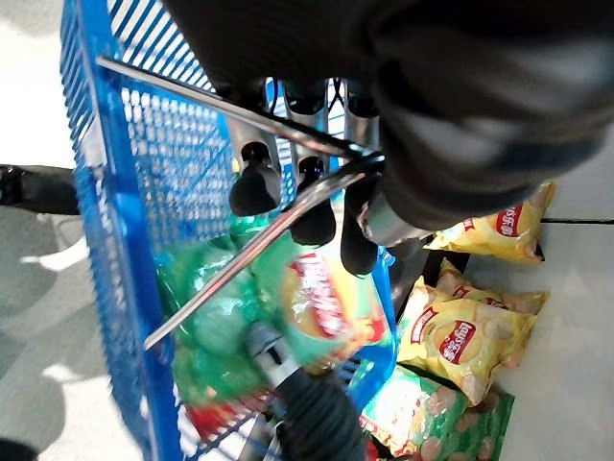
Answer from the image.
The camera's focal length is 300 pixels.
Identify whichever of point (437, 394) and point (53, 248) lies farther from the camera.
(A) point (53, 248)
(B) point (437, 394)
B
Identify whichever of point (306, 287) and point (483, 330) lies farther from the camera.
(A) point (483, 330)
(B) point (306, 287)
A
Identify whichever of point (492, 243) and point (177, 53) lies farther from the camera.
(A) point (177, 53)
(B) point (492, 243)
B
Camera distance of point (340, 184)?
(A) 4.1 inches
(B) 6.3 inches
A
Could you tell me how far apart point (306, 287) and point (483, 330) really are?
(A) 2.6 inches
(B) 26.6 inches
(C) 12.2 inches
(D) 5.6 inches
B
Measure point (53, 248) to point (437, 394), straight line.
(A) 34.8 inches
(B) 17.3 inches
A
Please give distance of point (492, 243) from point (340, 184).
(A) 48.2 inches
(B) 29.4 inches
B
